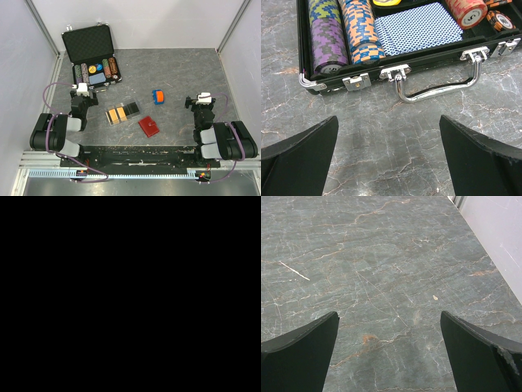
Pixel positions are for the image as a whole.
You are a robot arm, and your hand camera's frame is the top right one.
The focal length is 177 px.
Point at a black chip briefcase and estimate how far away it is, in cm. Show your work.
Location: (431, 55)
Edges: (298, 51), (512, 51)
Span in pixels = 512 − 298 = 214 px
Physical span ≈ 24.9 cm
Depth = focal length × physical span ÷ span in pixels = 177 × 24.9 ÷ 214 = 20.6 cm
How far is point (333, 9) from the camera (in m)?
0.223
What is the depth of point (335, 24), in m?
0.213
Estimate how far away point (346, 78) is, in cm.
18.6
